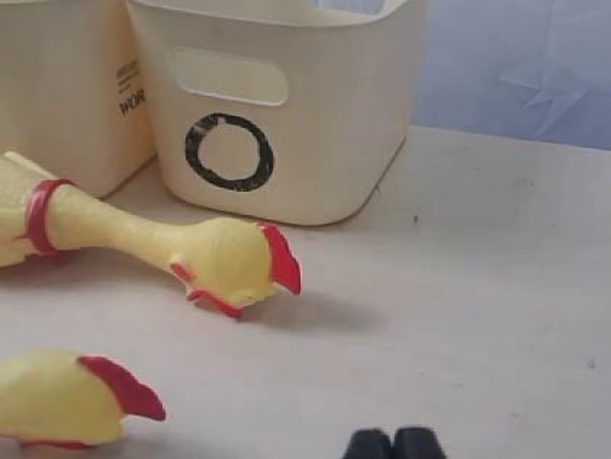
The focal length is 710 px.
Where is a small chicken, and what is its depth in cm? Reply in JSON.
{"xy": [41, 398], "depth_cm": 29.8}
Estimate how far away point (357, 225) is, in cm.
52.3
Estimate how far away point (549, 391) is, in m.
0.39
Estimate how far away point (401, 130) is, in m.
0.60
